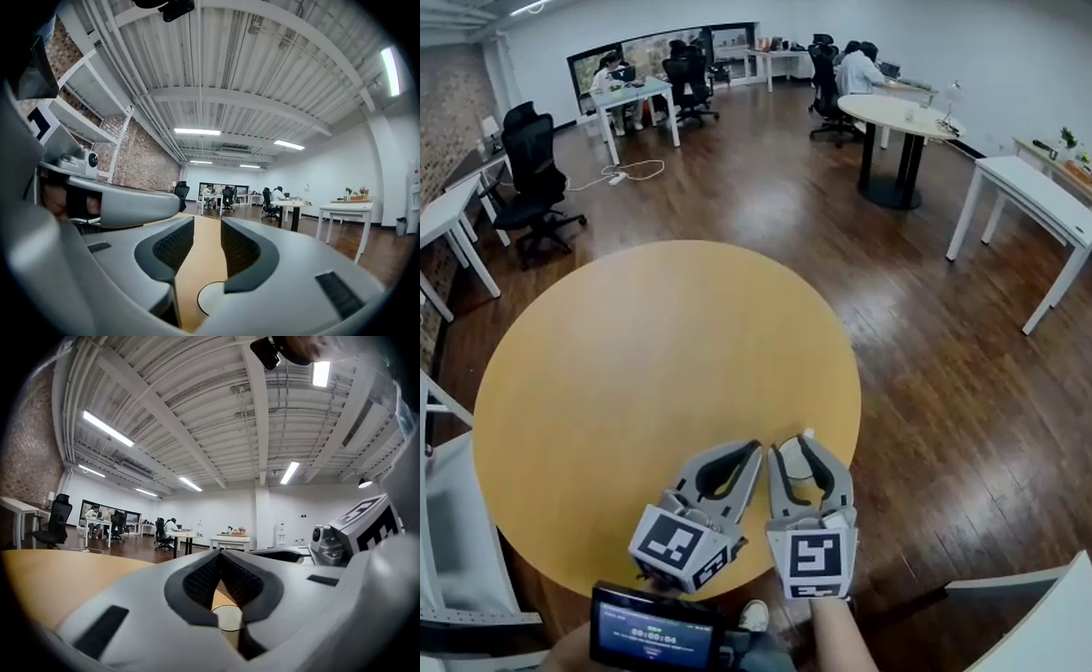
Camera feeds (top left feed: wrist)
- If I'm looking through this camera, how far away is the spot at pixel (199, 213)?
- About 3.23m
- I'd like the distance from the camera to the spot at pixel (178, 171).
- About 4.81m
- What distance is the spot at pixel (266, 123) from the camera at?
- About 2.40m
- camera to the spot at pixel (264, 132) distance pls
- About 2.84m
- How far is the spot at pixel (234, 119) from me, looking through this camera?
- About 2.48m
- farther from camera: the spot at pixel (180, 131) or the spot at pixel (261, 184)?
- The spot at pixel (261, 184)
